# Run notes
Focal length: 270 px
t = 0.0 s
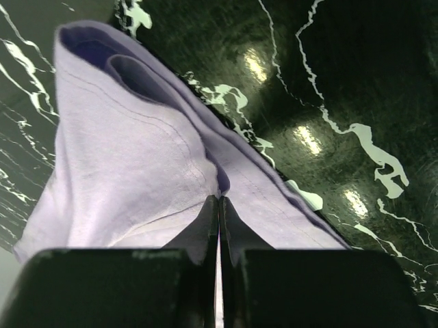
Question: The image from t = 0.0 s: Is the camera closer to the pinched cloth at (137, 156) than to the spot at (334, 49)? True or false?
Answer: false

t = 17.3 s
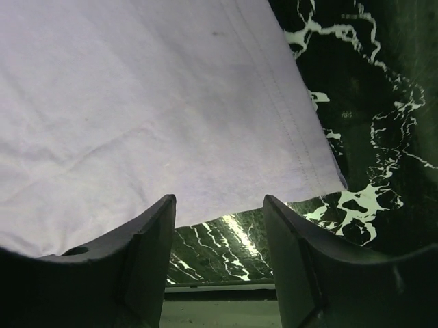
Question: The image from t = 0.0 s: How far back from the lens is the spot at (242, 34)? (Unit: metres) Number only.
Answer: 0.110

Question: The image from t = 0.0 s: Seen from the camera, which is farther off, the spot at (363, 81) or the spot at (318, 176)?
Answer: spot at (318, 176)

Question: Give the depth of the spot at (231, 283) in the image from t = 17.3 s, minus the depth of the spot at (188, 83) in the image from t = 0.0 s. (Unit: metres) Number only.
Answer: 0.169

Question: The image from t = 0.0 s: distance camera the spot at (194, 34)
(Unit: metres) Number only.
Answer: 0.117

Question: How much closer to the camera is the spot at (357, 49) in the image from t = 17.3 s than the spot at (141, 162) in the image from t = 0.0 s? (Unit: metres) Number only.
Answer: 0.039

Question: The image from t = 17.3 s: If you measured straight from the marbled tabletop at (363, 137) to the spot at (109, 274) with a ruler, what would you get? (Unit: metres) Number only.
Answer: 0.147

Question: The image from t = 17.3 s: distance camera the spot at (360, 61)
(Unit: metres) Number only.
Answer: 0.128

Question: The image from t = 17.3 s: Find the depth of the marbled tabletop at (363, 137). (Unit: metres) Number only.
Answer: 0.153

